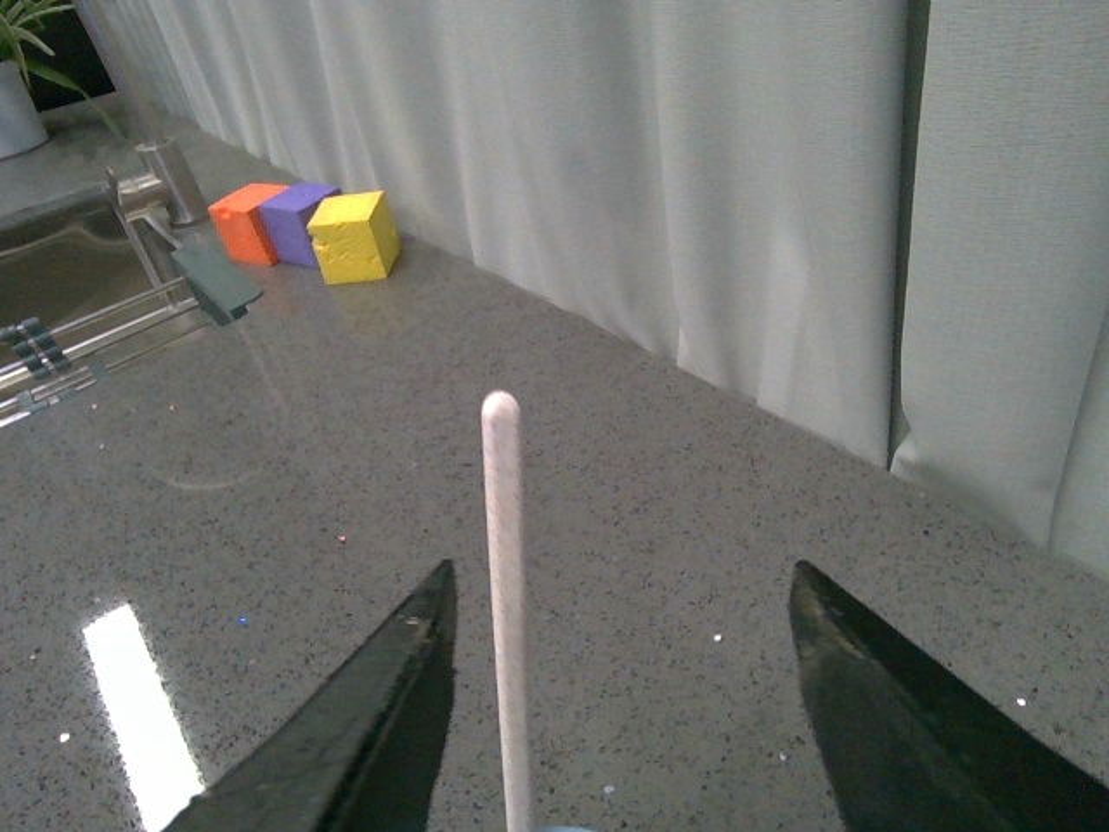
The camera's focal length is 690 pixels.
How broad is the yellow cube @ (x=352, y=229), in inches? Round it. Approximately 3 inches.
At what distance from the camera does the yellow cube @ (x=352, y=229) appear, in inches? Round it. Approximately 24 inches.
